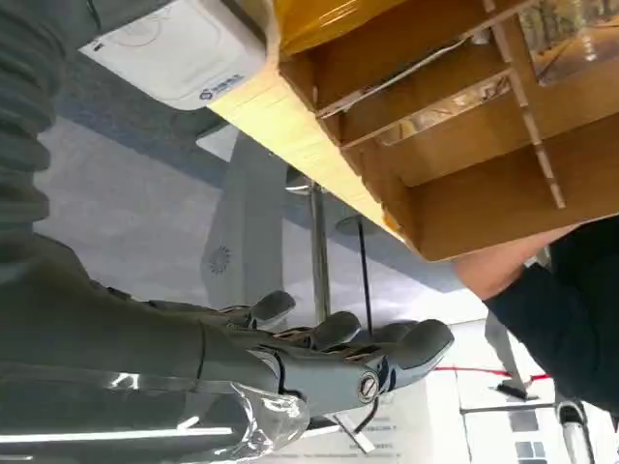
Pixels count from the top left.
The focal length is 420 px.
1. Say which is nearer to the lens: point (175,50) or point (119,108).
Point (175,50).
2. I want to know how far point (606,324) is from the camera. No need to be exact.
Around 63 cm.
3. Guess how far point (261,50) is from the lens. No need to be exact.
Around 26 cm.
4. Would you say point (195,71) sits under 60 cm away from the camera? Write 1 for yes and 0 for no.
1
5. How far into the scene is point (616,148), counting from the camera? No need to be exact.
Around 24 cm.
6. Can you tell if point (462,118) is more than 20 cm away from the camera? Write 1 for yes and 0 for no.
1
